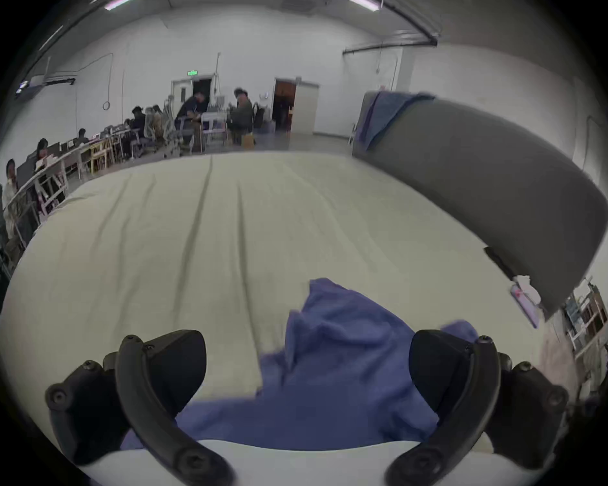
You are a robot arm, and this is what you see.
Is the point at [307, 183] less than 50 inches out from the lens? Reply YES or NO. YES
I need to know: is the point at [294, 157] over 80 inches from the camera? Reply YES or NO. NO
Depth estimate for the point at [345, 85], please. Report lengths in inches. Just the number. 209.3
